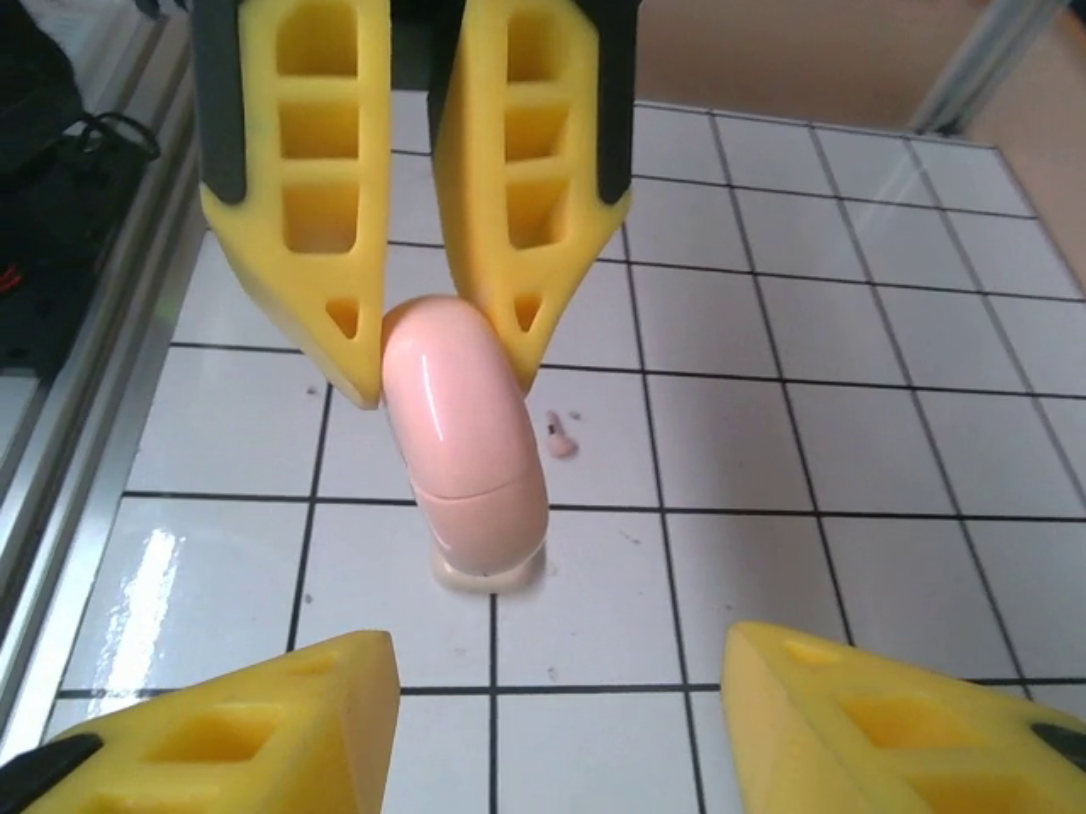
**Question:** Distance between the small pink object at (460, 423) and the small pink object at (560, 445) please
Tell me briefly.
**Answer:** The distance is about 308 mm.

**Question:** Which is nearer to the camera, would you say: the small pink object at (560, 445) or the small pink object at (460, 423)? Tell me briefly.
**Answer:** Should be the small pink object at (460, 423).

